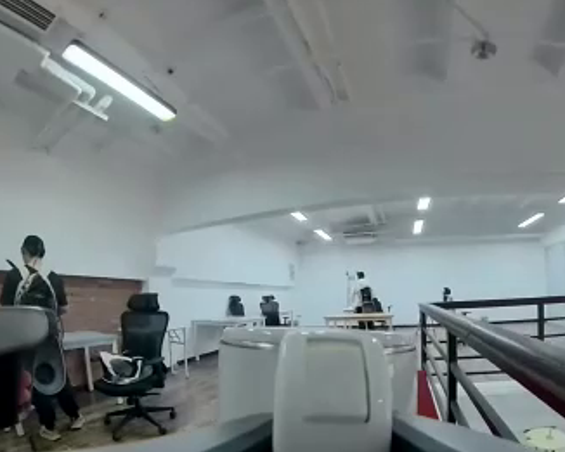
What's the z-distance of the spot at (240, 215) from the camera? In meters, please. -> Roughly 3.094 meters.
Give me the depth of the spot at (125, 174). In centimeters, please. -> Roughly 334.4 centimeters.
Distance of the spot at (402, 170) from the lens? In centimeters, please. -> Roughly 240.3 centimeters.
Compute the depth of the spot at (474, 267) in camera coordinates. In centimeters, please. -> Roughly 467.5 centimeters.
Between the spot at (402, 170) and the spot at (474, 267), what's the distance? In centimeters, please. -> Roughly 398.5 centimeters.
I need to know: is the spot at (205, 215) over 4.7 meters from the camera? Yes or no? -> No.
